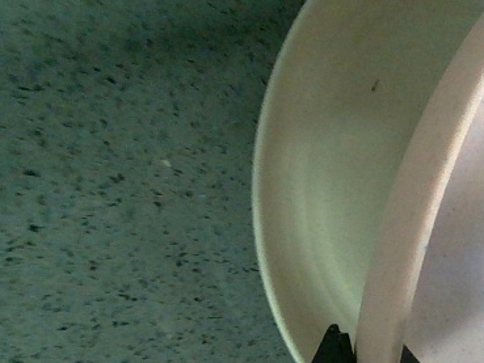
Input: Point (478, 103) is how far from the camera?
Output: I'd estimate 2.9 in.
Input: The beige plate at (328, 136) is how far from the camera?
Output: I'd estimate 7.4 in.
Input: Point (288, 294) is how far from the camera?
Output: I'd estimate 6.9 in.
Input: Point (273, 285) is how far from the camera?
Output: I'd estimate 6.4 in.
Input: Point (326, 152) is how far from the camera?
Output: I'd estimate 7.4 in.
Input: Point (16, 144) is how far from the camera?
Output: I'd estimate 6.6 in.
